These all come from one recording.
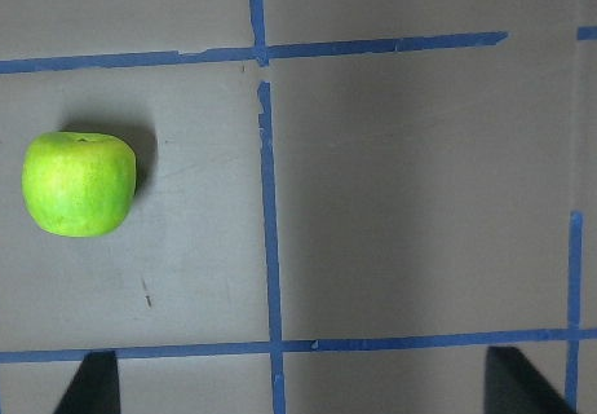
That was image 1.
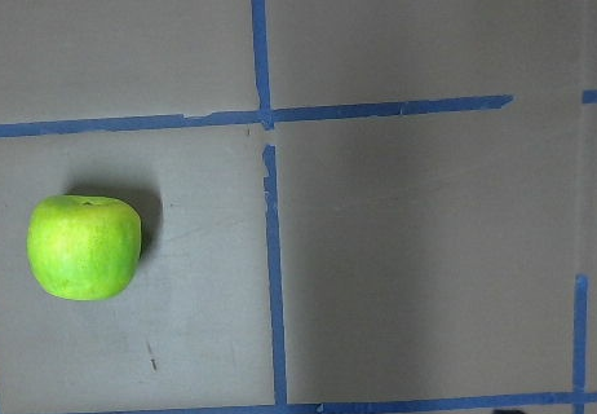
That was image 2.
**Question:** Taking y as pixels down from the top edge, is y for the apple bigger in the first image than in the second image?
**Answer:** No

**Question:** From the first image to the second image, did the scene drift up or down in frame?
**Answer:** Down

